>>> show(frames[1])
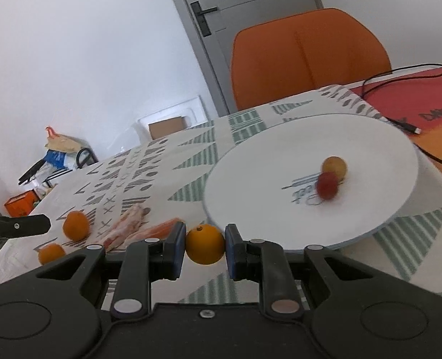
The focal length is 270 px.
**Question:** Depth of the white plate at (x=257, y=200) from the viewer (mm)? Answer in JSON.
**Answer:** {"answer_mm": 270}

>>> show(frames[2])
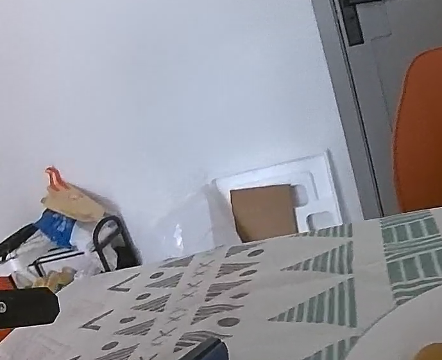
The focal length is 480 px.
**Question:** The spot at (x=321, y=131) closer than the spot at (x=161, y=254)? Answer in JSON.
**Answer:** {"answer": true}

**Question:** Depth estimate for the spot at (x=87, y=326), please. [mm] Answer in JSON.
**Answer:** {"answer_mm": 500}

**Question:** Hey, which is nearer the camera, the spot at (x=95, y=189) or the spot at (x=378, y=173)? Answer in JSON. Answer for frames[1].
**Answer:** {"answer": "spot at (x=378, y=173)"}

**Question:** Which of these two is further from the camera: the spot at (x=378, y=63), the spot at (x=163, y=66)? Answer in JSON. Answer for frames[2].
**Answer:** {"answer": "spot at (x=163, y=66)"}

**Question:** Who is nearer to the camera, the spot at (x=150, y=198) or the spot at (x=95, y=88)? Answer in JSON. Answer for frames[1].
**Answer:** {"answer": "spot at (x=150, y=198)"}

